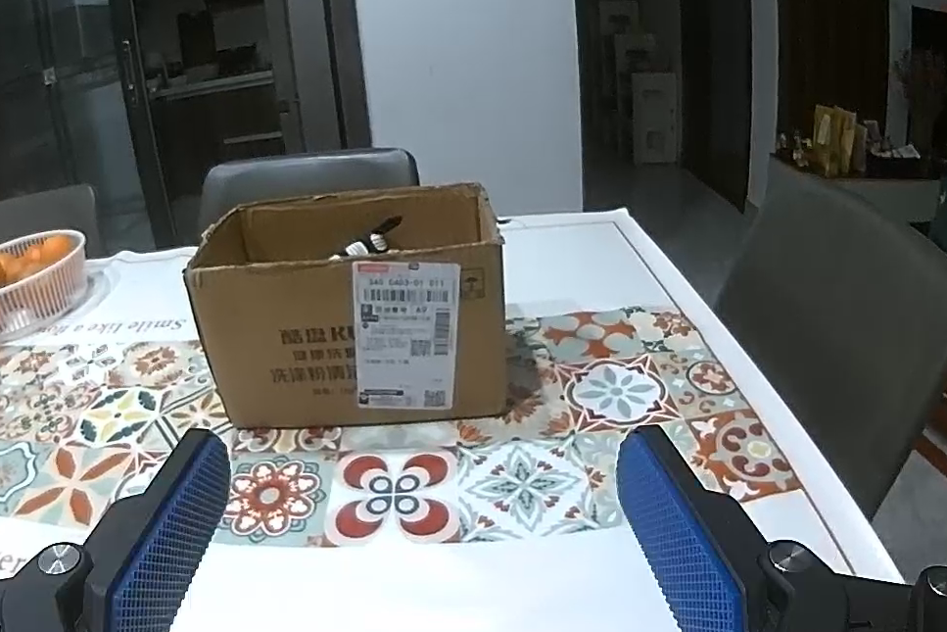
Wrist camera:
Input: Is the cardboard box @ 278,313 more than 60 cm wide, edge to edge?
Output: No.
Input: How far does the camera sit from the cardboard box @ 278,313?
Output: 431 mm.
